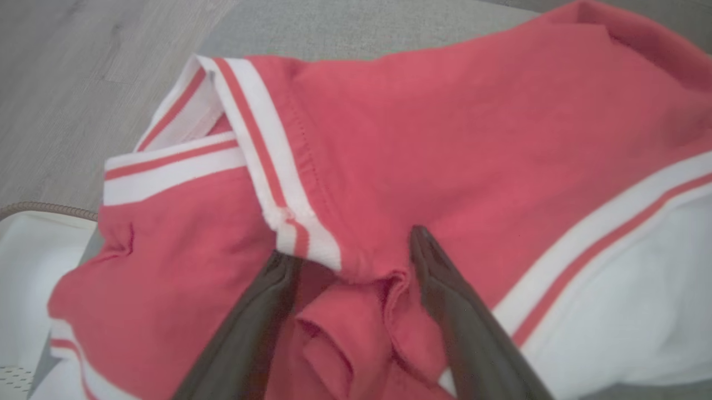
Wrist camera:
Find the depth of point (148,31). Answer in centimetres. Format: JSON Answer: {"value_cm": 63.2}
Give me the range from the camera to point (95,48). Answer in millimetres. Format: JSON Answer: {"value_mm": 616}
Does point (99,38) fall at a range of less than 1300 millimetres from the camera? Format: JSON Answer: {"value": true}
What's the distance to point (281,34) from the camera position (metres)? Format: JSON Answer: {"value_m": 0.162}
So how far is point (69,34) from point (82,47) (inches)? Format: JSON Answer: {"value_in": 2.9}
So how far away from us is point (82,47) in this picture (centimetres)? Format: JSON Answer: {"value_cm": 61.7}
